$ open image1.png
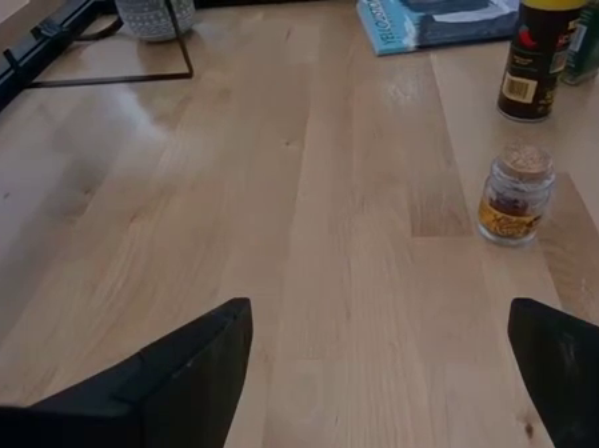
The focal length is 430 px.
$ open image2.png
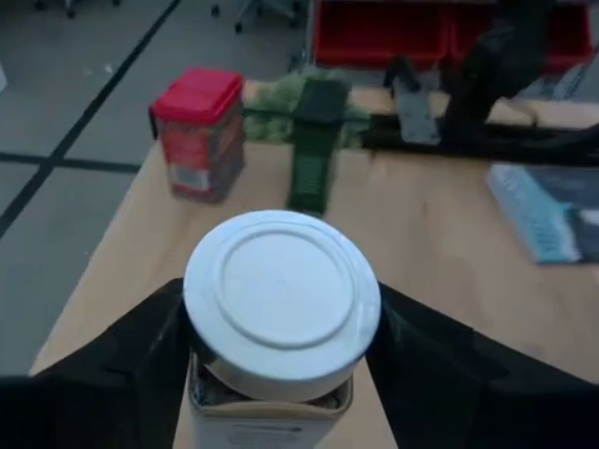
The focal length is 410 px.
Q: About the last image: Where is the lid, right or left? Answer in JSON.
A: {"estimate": "left"}
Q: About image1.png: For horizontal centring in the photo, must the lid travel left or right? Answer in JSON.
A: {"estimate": "left"}
